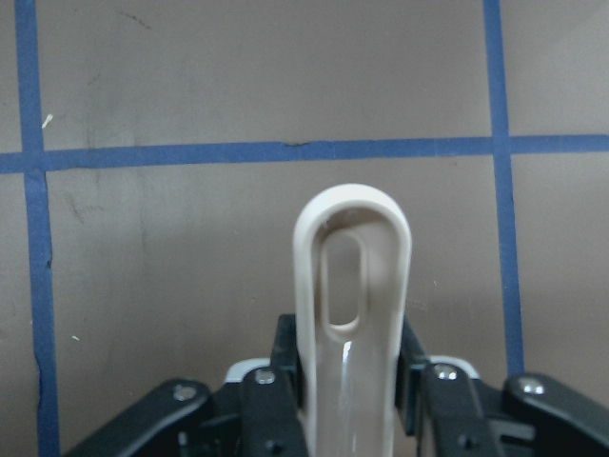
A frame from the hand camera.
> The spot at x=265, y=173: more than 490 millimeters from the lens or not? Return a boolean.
False
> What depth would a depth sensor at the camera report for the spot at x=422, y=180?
233 millimeters.
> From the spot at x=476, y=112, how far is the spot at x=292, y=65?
101 millimeters.
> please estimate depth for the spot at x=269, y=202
225 millimeters.
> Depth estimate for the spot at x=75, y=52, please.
218 millimeters.
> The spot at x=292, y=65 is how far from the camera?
229 millimeters.
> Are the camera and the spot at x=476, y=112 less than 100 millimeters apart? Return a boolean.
False
